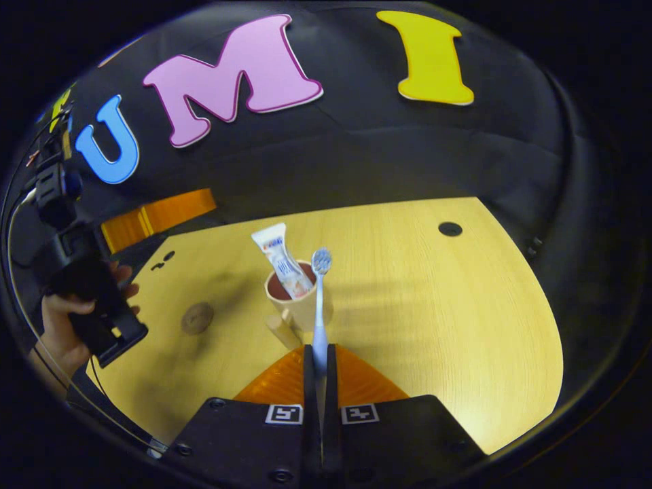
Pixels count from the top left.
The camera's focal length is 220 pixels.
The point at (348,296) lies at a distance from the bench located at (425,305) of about 5 inches.
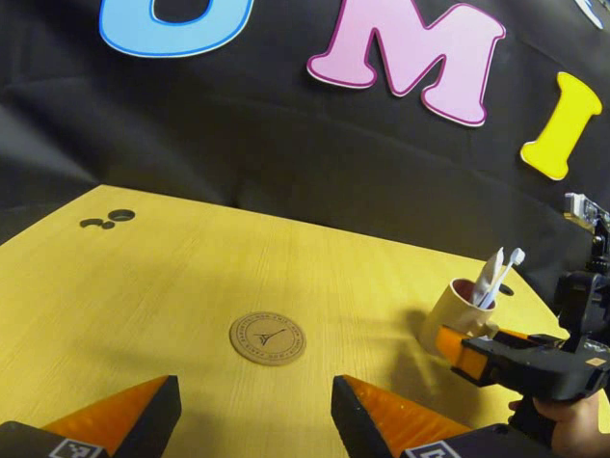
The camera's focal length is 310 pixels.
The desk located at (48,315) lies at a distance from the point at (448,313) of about 19 inches.
